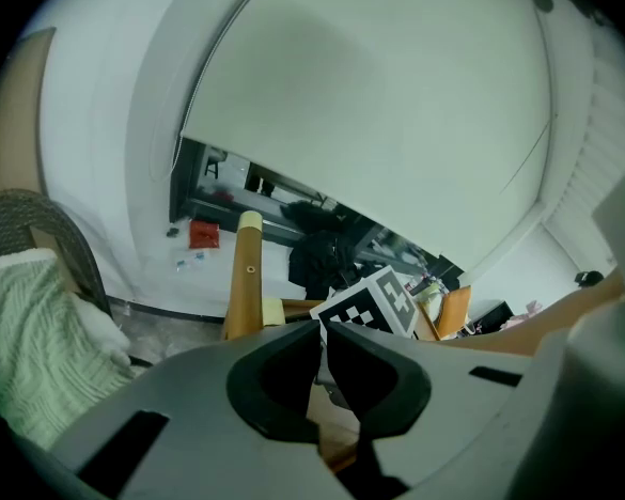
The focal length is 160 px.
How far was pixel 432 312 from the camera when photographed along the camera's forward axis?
3.565ft

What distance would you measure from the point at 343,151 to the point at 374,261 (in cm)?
85.5

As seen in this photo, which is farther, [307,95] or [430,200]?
[430,200]

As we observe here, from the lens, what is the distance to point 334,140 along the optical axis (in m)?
0.427

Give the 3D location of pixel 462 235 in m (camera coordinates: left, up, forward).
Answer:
(-1.216, 0.110, 1.016)

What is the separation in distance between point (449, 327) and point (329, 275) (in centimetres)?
147.6

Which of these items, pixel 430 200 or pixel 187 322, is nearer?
pixel 187 322

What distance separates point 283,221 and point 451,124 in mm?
914

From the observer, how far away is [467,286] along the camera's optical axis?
1.136 metres

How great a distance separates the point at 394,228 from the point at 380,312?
2.502 ft

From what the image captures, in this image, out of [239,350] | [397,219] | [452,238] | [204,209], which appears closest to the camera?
[239,350]

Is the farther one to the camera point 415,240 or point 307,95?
point 415,240

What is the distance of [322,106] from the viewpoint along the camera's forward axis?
0.352 m

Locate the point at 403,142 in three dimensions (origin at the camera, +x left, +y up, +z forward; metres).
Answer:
(-0.316, 0.379, 0.453)

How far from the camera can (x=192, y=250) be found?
524mm

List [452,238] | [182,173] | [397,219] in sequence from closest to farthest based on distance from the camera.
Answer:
[182,173], [397,219], [452,238]

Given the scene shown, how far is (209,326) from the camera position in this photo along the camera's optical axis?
50.1 cm

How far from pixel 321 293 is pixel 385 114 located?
0.724 m

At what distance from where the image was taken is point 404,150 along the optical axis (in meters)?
0.474

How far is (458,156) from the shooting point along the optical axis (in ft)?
1.659

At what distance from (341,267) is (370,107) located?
0.678 meters

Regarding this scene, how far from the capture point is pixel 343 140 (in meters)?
0.431

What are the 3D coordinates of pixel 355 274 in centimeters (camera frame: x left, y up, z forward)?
(-24.6, -14.0, 90.8)
